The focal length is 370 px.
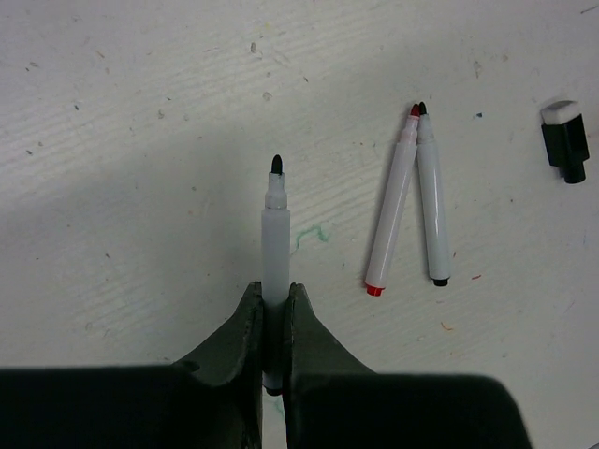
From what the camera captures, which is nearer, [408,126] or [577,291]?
[408,126]

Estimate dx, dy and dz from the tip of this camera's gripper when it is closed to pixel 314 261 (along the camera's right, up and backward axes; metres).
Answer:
(0.012, 0.009, -0.021)

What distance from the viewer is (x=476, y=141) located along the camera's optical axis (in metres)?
0.17

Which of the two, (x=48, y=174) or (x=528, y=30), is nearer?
(x=48, y=174)

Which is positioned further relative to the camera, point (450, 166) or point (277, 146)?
point (450, 166)

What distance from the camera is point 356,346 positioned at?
0.19m

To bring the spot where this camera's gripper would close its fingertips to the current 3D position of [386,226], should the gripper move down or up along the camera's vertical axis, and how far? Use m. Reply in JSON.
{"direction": "up", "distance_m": 0.025}

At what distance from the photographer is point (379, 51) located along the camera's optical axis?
152 millimetres

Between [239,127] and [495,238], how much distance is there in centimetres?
14.0

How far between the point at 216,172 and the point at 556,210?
0.18 meters

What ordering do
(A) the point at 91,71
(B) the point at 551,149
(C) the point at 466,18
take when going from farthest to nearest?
1. (B) the point at 551,149
2. (C) the point at 466,18
3. (A) the point at 91,71

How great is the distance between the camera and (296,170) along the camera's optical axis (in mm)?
156

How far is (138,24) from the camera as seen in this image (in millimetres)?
130

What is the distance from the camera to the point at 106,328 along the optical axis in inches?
6.11

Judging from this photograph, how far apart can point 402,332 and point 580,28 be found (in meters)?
0.17

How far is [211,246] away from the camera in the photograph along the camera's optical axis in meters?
0.16

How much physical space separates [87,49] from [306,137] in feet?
0.28

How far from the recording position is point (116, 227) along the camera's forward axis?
146mm

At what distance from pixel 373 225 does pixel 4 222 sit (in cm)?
15.0

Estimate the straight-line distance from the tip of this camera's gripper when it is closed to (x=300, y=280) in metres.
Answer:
0.02

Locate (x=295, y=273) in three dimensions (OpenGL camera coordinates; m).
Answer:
(-0.005, -0.021, -0.168)

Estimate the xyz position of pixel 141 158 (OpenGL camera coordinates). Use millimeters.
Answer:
(-64, 27, -142)

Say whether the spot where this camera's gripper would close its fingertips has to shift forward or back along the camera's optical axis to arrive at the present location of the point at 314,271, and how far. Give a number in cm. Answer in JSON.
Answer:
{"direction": "forward", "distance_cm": 2.2}

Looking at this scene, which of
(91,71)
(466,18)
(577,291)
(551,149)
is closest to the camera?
(91,71)

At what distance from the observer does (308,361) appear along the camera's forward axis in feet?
0.24

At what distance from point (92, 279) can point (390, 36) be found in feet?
0.52

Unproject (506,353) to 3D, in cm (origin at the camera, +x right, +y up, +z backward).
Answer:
(11.8, -7.4, -21.2)
